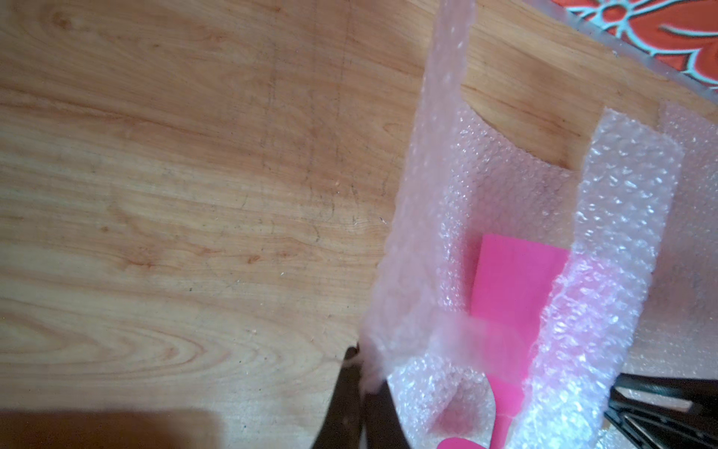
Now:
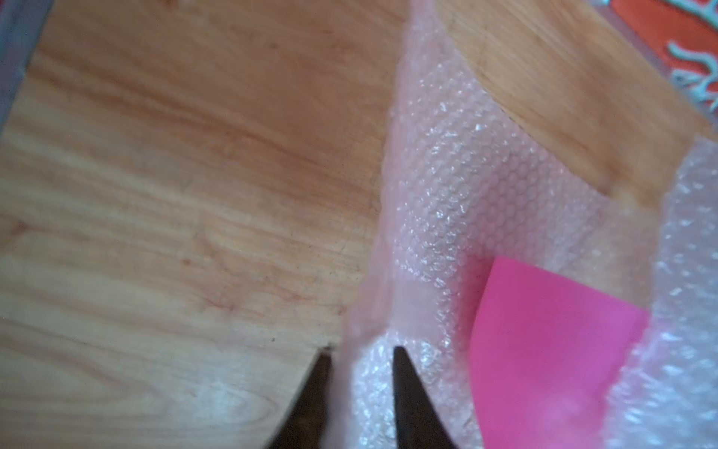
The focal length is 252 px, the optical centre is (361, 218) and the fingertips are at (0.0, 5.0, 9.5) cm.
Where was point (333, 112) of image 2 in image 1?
[216, 91]
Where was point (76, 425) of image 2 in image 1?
[28, 372]
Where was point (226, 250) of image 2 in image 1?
[138, 216]
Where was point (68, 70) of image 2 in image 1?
out of view
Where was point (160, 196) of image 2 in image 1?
[76, 178]
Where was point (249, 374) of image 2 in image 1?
[172, 321]
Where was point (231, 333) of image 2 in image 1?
[151, 287]
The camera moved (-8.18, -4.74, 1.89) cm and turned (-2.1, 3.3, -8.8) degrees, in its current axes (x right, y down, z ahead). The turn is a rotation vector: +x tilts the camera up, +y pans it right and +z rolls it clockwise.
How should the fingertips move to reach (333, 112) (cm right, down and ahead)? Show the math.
Same point in image 1: (216, 91)
Lens distortion: small
With the camera's turn undone = (216, 91) rotated by (2.1, -3.3, 8.8) degrees = (216, 51)
Parallax in x = 216 - 333 = -117 px
Pixels from centre = 216 - 361 = -145 px
Depth = (focal length * move right - pixels from centre * move ahead) / parallax = (252 * (-8.18) - (-145) * 1.89) / (-117) = (-2061.36 - (-274.05)) / (-117) = -1787.31 / (-117) = 15.3 cm
Right of the camera: about -1.7 cm
Down from the camera: about -6.0 cm
Offset = (right, down, depth) - fingertips = (-1.7, -6.0, 15.3) - (0.0, 5.0, 9.5) = (-1.7, -11.0, 5.8) cm
Between the fingers? no
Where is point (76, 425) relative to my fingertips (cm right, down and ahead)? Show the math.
Same point in image 1: (28, 372)
Lens distortion: small
With the camera's turn undone = (28, 372) rotated by (2.1, -3.3, 8.8) degrees = (-29, 315)
Parallax in y = 315 - 425 = -110 px
Pixels from centre = 315 - 218 = 97 px
Depth = (focal length * move down - pixels from centre * move ahead) / parallax = (252 * (-4.74) - 97 * 1.89) / (-110) = (-1194.48 - 183.33) / (-110) = -1377.81 / (-110) = 12.5 cm
Right of the camera: about -14.2 cm
Down from the camera: about 9.6 cm
Offset = (right, down, depth) - fingertips = (-14.2, 9.6, 12.5) - (0.0, 5.0, 9.5) = (-14.2, 4.6, 3.0) cm
Between the fingers? no
